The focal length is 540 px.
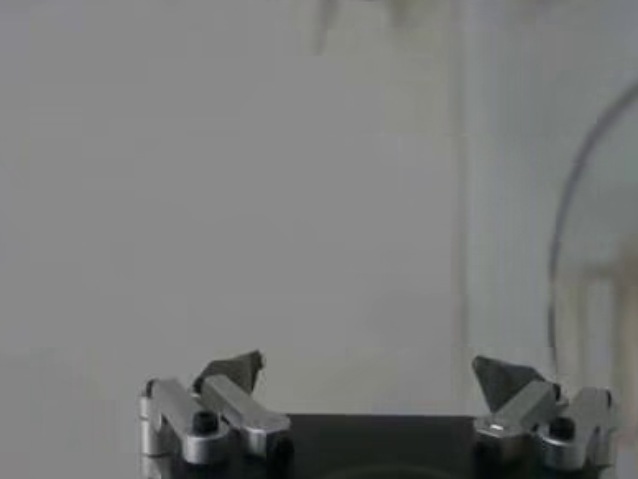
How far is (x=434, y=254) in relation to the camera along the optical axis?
0.640m

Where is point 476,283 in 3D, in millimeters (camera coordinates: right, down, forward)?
(181, 51, 613)

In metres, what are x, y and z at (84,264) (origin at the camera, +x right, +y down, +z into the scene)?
(-0.269, 0.028, 0.637)

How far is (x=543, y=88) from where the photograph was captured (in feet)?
1.431

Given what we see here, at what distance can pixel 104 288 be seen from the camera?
639 mm

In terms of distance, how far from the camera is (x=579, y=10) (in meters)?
0.377

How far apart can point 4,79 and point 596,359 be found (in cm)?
65.9

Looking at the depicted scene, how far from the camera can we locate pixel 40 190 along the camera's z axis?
631 mm

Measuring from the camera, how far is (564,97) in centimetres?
40.5

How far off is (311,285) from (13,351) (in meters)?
0.354

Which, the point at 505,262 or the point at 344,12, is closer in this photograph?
the point at 505,262

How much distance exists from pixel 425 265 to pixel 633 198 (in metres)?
0.324

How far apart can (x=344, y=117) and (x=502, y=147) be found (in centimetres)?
18.9

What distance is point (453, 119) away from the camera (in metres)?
0.628

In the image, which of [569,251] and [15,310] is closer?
[569,251]

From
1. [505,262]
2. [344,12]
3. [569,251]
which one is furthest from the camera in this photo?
[344,12]

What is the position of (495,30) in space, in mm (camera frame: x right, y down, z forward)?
(177, -208, 526)

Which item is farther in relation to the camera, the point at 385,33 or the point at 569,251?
the point at 385,33

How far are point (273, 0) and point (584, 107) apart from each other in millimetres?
380

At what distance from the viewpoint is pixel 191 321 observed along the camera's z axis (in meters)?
0.642

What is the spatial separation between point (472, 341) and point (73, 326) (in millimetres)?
468

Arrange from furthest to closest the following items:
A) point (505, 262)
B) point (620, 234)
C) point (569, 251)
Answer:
point (505, 262), point (569, 251), point (620, 234)

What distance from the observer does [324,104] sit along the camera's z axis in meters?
0.624
